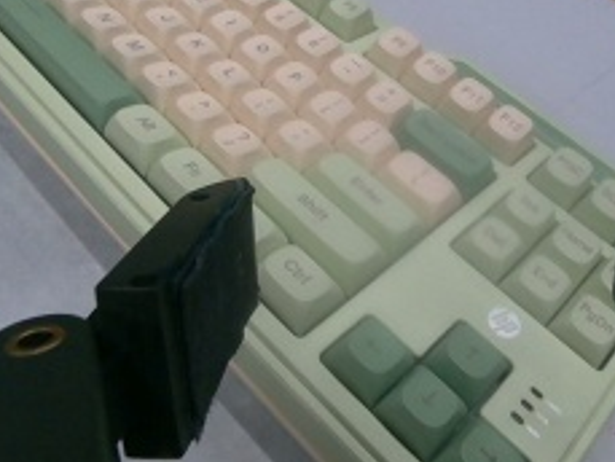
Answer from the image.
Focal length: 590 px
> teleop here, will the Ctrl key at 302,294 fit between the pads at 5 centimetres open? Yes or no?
yes
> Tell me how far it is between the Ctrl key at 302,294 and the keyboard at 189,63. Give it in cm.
10.3 centimetres
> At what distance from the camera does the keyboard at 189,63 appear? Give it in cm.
20.8 centimetres
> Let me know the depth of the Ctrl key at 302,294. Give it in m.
0.156 metres
